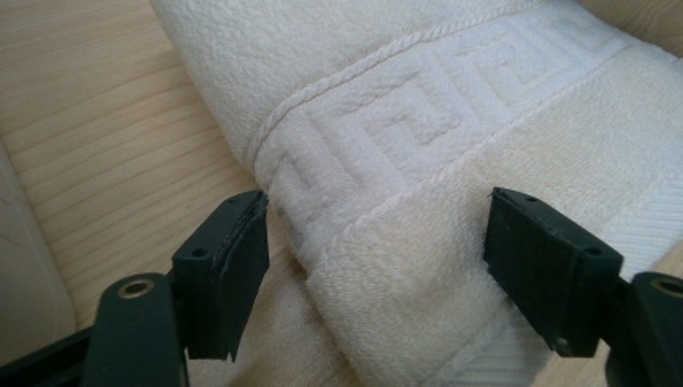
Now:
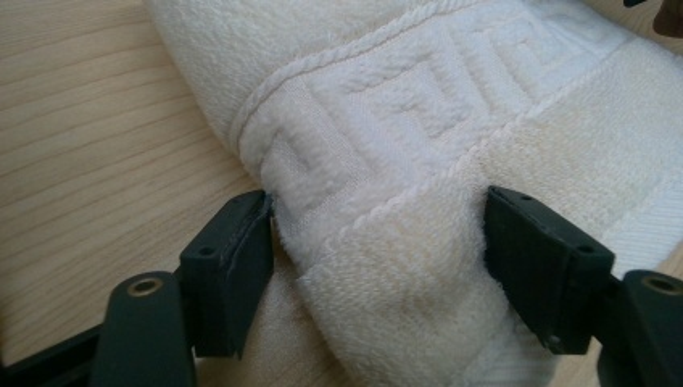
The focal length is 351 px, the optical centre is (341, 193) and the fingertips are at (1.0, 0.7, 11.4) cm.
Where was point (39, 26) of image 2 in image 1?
[93, 79]
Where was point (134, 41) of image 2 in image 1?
[170, 83]
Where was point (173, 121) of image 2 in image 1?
[204, 150]
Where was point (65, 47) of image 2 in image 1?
[115, 94]
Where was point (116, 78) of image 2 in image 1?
[156, 117]
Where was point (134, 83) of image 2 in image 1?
[171, 119]
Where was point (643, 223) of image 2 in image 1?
[642, 217]
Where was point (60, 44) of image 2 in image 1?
[111, 92]
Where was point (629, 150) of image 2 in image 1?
[623, 150]
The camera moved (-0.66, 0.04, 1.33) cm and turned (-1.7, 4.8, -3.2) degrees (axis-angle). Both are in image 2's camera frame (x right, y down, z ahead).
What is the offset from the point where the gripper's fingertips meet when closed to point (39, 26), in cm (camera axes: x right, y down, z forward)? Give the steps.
Same point in image 1: (93, 79)
Lens distortion: small, but the point shifts too little to triangulate reliably
Depth: about 13.0 cm
Right of the camera = (x - centre x) * depth / focal length = (39 - 341) * 13.0 / 351 = -11.2 cm
Down from the camera = (y - centre y) * depth / focal length = (26 - 193) * 13.0 / 351 = -6.2 cm
Offset = (right, down, depth) - fingertips = (-11.2, -6.2, 13.0) - (1.0, 0.7, 11.4) = (-12.2, -6.9, 1.6) cm
Would closing now pinch that exact spot? no
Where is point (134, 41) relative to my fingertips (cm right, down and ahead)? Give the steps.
Same point in image 1: (170, 83)
Lens distortion: small
Corrected for the turn = (170, 83) rotated by (1.7, -4.8, 3.2) degrees = (137, 55)
Disparity in y = 55 - 41 = 14 px
Pixels from centre = 55 - 193 = -138 px
Depth = (focal length * move down - pixels from centre * move ahead) / disparity = (351 * 0.04 - (-138) * 1.33) / 14 = (14.04 - (-183.54)) / 14 = 197.58 / 14 = 14.1 cm
Right of the camera = (x - centre x) * depth / focal length = (134 - 341) * 14.1 / 351 = -8.3 cm
Down from the camera = (y - centre y) * depth / focal length = (41 - 193) * 14.1 / 351 = -6.1 cm
Offset = (right, down, depth) - fingertips = (-8.3, -6.1, 14.1) - (1.0, 0.7, 11.4) = (-9.3, -6.8, 2.7) cm
Would closing now pinch that exact spot? no
